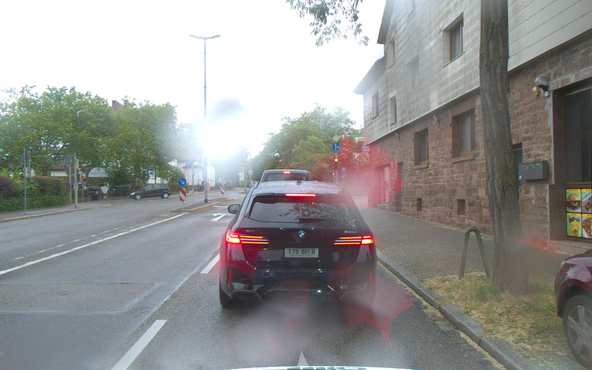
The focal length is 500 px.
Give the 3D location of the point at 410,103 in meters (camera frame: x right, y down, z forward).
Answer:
(4.14, -2.83, 18.80)

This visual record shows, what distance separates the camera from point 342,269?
5326 mm

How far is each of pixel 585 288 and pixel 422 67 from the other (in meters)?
14.2

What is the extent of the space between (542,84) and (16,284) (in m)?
10.0

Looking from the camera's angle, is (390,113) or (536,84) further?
(390,113)

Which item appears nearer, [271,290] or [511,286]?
[271,290]

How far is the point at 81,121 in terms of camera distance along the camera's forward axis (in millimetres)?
54884

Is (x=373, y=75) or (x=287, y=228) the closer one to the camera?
(x=287, y=228)

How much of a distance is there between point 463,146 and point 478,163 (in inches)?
69.9

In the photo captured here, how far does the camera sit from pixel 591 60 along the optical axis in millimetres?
8679

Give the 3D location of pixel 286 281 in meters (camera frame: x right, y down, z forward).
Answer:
(-0.15, 0.99, 5.20)

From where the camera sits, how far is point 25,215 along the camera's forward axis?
79.0ft

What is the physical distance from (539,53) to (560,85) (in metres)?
0.77

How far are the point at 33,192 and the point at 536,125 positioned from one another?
27.8 meters

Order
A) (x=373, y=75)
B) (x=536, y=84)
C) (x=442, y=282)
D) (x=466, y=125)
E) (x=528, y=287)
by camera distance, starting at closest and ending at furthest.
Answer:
1. (x=528, y=287)
2. (x=442, y=282)
3. (x=536, y=84)
4. (x=466, y=125)
5. (x=373, y=75)

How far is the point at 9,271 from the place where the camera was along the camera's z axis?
8272 mm

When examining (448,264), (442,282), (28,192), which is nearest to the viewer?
(442,282)

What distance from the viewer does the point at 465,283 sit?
21.8 ft

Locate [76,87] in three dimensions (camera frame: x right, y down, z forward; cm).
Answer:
(-2522, -1009, 5599)

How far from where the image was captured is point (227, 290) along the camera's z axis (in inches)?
205

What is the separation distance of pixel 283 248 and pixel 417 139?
591 inches

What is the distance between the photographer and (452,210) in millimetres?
15079

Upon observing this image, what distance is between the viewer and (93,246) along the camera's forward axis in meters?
11.6
